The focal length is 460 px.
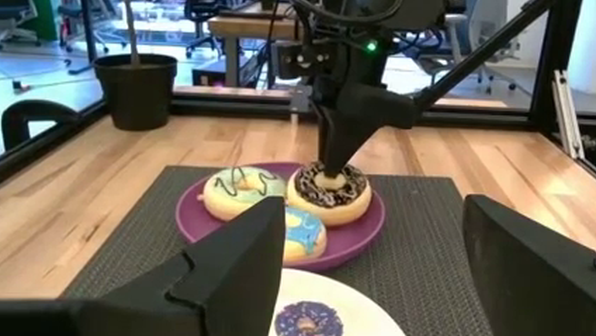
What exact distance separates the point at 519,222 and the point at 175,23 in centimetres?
396.5

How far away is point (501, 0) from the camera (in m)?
3.31

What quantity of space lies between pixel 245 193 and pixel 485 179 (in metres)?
0.31

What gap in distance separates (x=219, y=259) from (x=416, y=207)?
1.474 ft

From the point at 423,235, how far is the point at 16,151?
49.0 centimetres

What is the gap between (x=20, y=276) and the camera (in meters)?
0.39

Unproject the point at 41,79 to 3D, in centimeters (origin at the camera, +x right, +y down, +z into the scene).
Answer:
(-209.6, -73.2, 386.4)

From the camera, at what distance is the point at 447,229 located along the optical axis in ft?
1.50

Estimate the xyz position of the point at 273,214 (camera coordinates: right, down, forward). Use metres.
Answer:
(-0.005, 0.009, 0.095)

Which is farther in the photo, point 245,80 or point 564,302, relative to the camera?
point 245,80

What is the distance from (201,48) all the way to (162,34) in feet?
1.47

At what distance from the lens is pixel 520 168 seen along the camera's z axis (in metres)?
0.60

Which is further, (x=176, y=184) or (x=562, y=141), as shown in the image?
(x=562, y=141)

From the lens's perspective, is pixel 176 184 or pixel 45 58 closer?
pixel 176 184

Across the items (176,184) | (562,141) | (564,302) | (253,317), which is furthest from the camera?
(562,141)

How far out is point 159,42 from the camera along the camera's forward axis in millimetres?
3754

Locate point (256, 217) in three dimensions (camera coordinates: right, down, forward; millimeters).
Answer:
(-8, 10, 93)

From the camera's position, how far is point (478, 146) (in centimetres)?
67.4

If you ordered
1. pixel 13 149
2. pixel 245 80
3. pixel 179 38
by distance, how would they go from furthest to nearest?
1. pixel 179 38
2. pixel 245 80
3. pixel 13 149

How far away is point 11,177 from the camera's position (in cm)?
55.1

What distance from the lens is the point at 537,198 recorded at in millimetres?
520

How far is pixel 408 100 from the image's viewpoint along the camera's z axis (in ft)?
1.24

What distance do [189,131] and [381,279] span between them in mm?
426
